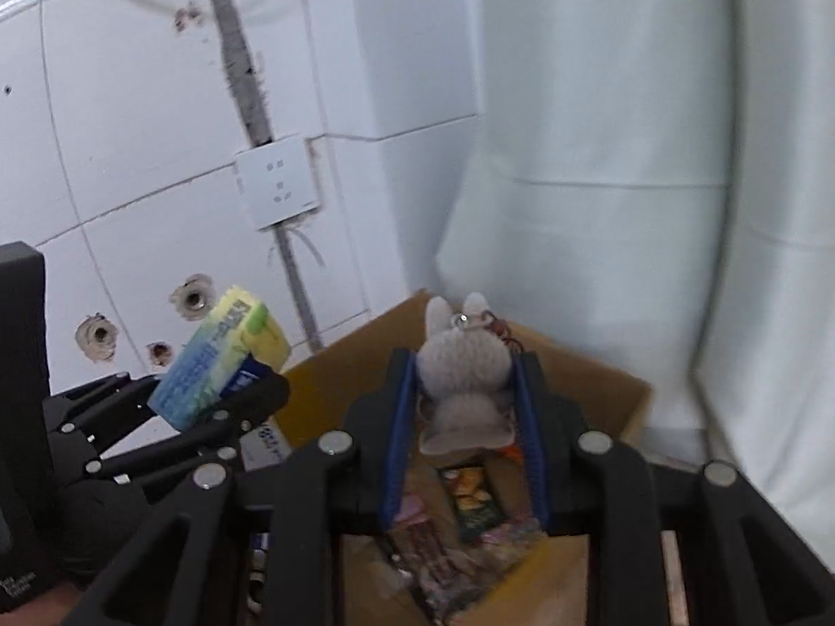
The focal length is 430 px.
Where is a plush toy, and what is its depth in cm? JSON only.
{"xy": [464, 364], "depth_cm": 11.2}
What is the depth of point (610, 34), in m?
0.20
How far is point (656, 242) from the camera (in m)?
0.25
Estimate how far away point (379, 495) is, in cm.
6.8
